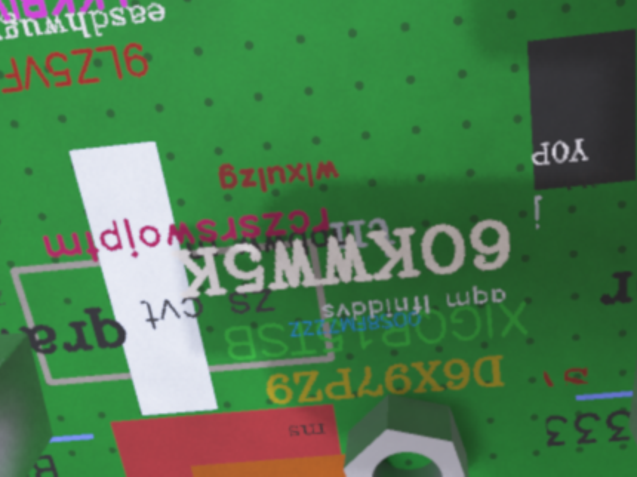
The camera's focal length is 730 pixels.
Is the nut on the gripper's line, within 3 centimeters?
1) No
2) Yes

1

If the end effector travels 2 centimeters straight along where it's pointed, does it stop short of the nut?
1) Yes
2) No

1

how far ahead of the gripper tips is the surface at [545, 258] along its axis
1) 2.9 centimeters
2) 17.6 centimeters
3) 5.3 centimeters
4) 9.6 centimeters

3

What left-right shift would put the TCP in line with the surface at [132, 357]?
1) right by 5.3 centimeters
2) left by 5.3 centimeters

2

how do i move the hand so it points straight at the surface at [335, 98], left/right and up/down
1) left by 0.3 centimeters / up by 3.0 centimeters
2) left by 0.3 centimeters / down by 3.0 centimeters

1

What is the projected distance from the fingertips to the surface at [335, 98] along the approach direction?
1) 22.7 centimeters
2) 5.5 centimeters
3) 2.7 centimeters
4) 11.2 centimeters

2

